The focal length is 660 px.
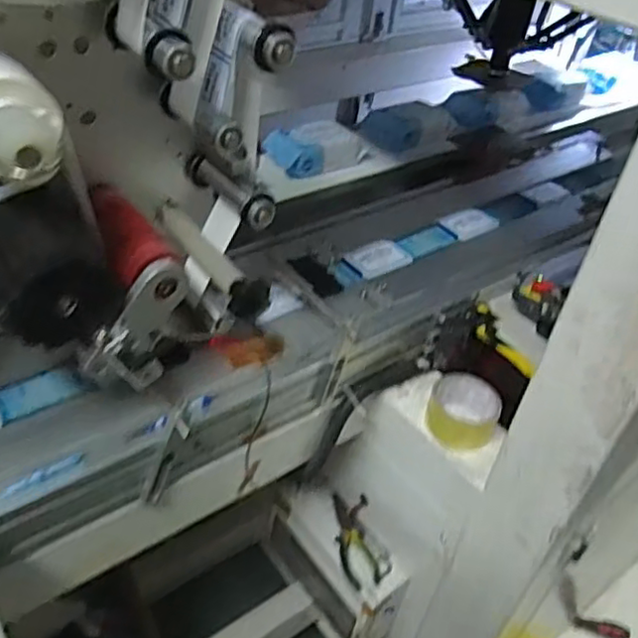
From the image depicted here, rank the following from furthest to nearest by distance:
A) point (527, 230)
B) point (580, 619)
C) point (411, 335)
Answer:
point (580, 619), point (527, 230), point (411, 335)

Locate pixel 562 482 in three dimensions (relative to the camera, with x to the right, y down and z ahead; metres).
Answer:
(0.249, 0.168, 0.693)

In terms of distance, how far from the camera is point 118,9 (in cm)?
54.1

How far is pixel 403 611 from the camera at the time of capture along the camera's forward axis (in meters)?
1.051

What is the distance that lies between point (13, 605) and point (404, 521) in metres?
0.527

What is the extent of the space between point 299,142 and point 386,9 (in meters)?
0.679

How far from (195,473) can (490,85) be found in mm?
1081

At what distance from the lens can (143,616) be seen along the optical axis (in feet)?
3.602

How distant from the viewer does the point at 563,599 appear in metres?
1.360

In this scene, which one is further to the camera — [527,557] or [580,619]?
[580,619]

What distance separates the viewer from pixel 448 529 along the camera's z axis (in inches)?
35.02

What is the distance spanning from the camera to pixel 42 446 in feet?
2.208

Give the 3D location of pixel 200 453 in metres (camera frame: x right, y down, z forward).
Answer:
(-0.134, 0.151, 0.743)

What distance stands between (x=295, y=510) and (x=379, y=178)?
0.605m

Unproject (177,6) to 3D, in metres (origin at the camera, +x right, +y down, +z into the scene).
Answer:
(-0.119, -0.262, 0.543)

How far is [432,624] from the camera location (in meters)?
1.000

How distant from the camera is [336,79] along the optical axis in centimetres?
157.0

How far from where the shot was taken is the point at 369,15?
1.607 m

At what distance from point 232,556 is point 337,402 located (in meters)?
0.664

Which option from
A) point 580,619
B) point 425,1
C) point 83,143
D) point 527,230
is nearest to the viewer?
point 83,143

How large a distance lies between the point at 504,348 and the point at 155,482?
0.497 meters

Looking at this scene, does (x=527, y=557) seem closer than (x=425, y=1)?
Yes
